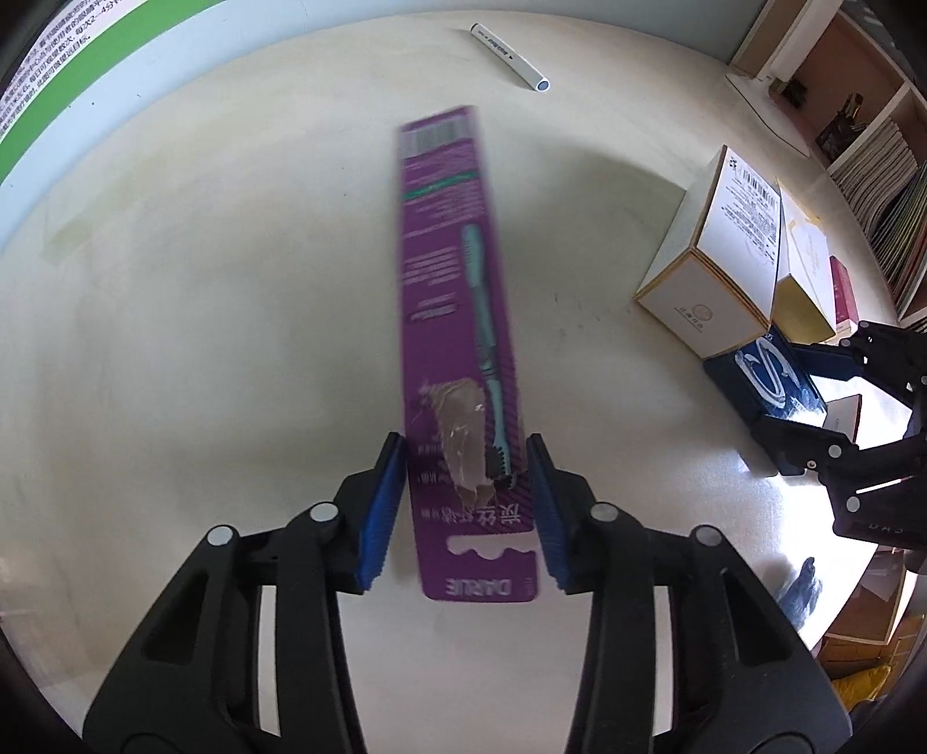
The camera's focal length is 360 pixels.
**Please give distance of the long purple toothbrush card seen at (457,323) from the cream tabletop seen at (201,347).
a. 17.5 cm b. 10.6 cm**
b

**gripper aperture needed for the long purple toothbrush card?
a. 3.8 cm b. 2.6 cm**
a

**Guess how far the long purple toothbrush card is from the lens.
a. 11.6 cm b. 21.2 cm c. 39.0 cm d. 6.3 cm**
a

